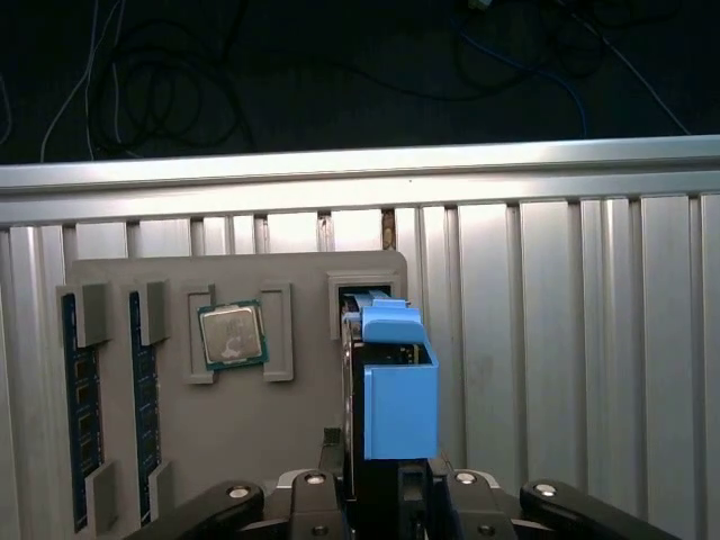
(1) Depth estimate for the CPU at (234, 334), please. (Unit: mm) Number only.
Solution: 258
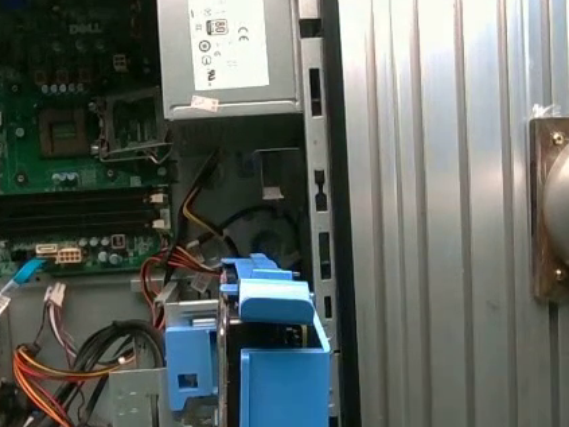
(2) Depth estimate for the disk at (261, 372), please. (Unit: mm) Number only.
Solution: 117
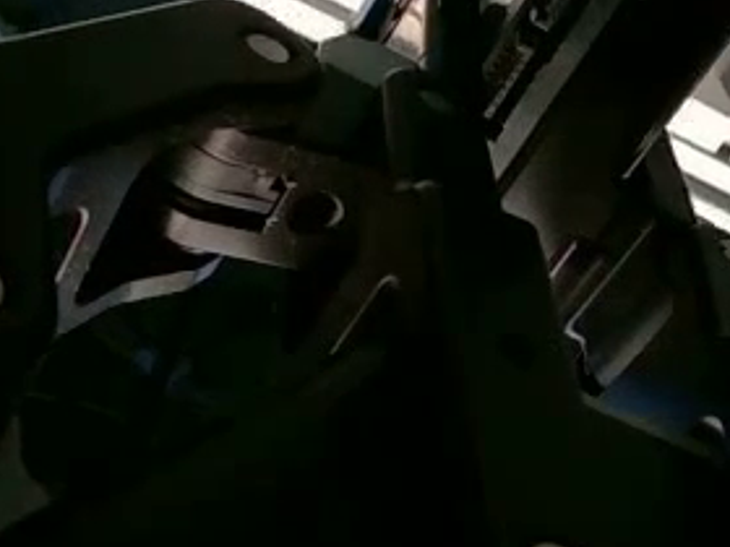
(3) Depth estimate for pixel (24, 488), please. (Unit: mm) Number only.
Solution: 74
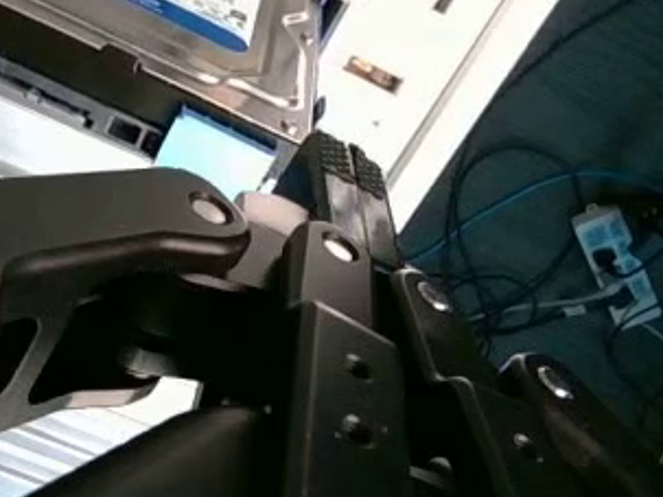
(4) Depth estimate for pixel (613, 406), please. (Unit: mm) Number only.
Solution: 1574
